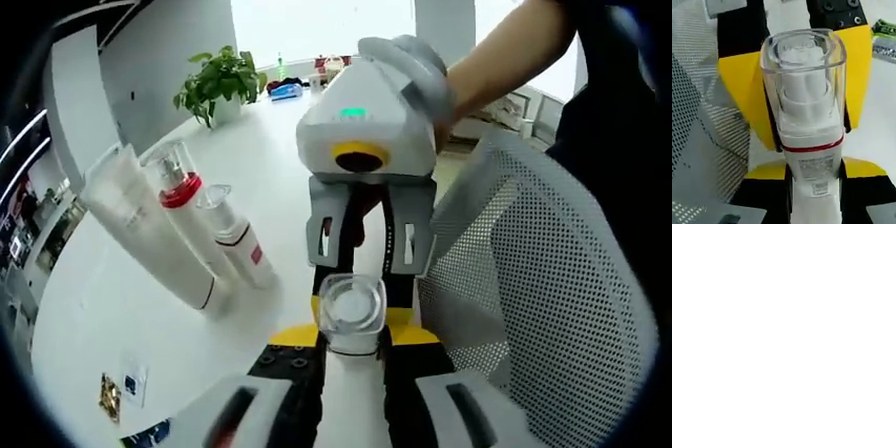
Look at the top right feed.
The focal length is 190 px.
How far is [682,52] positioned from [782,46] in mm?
202

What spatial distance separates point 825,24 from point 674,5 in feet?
0.770

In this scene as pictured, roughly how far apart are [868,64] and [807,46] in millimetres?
31

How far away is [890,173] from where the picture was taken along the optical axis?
0.137m

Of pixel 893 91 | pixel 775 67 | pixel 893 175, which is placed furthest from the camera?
pixel 893 91

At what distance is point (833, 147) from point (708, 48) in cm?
23.5

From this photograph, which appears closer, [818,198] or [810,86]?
[810,86]

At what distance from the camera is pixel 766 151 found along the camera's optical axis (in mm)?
180

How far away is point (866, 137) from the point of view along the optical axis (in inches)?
6.60

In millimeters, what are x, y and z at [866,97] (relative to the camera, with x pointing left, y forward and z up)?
(-94, 202, 15)

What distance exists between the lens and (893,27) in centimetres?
30.5

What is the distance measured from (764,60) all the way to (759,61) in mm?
10

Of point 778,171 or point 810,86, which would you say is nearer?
point 810,86

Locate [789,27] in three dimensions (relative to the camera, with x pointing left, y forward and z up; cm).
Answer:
(-0.7, 37.4, 18.1)

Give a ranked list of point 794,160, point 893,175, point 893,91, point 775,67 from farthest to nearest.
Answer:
point 893,91
point 893,175
point 794,160
point 775,67

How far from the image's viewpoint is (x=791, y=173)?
0.103m

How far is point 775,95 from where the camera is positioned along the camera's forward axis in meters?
0.071

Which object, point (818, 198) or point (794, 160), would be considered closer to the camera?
point (794, 160)

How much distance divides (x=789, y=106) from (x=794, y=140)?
0.59 inches

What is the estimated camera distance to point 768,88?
7.2 centimetres

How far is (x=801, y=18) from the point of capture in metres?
0.400

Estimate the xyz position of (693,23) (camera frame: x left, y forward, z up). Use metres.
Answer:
(0.136, 0.228, 0.118)

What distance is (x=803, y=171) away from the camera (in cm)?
9.2
